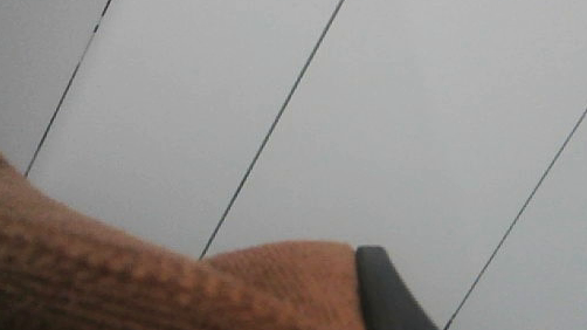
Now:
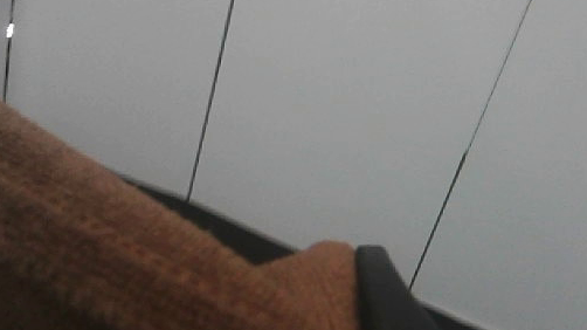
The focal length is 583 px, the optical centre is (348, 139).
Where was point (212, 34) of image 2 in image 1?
[252, 153]
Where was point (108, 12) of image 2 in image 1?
[164, 111]
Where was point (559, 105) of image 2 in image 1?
[548, 293]
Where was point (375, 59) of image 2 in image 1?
[393, 210]
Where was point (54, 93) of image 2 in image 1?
[90, 167]
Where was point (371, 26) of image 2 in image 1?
[395, 181]
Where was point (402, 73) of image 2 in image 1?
[414, 228]
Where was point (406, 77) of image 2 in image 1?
[416, 233]
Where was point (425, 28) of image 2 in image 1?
[442, 195]
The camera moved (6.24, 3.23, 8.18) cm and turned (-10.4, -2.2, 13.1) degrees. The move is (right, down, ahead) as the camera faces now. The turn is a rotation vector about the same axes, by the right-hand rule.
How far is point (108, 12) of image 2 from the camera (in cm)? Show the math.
In image 1: (164, 111)
Lens distortion: small
Corrected for the turn = (164, 111) rotated by (10.4, 2.2, -13.1) degrees = (171, 46)
Parallax in x = 171 - 108 = 63 px
Pixels from centre = 171 - 348 = -177 px
Depth = (focal length · move right - pixels from centre · move ahead) / parallax = (583 · 6.24 - (-177) · 8.18) / 63 = (3637.92 - (-1447.86)) / 63 = 5085.78 / 63 = 80.7 cm
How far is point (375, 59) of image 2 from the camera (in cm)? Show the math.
In image 1: (393, 210)
Lens distortion: small
Corrected for the turn = (393, 210) rotated by (10.4, 2.2, -13.1) degrees = (418, 90)
Parallax in x = 418 - 375 = 43 px
Pixels from centre = 418 - 348 = 70 px
Depth = (focal length · move right - pixels from centre · move ahead) / parallax = (583 · 6.24 - 70 · 8.18) / 43 = (3637.92 - 572.6) / 43 = 3065.32 / 43 = 71.3 cm
